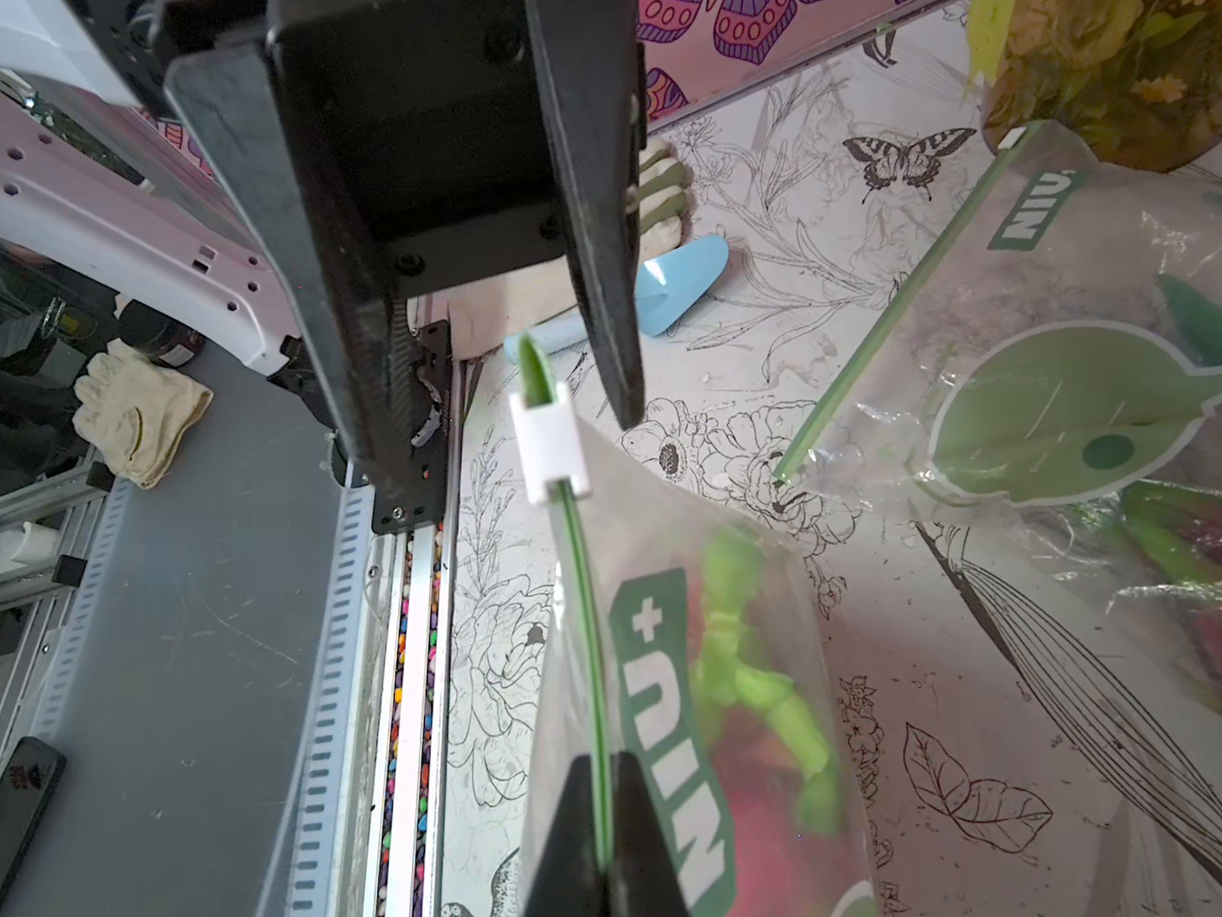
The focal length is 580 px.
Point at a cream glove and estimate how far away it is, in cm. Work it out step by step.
Pixel: (145, 403)
Opposite edges: (103, 454), (159, 366)
Size in pixels = sqrt((159 - 103)^2 + (454 - 366)^2) = 104 px
Physical size: about 12.2 cm
Distance from the camera = focal length * physical size / size in pixels = 580 * 12.2 / 104 = 68.0 cm
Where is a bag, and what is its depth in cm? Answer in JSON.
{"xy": [1149, 367], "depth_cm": 26.1}
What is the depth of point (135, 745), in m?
0.533
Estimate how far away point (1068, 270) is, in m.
0.306
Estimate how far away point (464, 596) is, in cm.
45.9
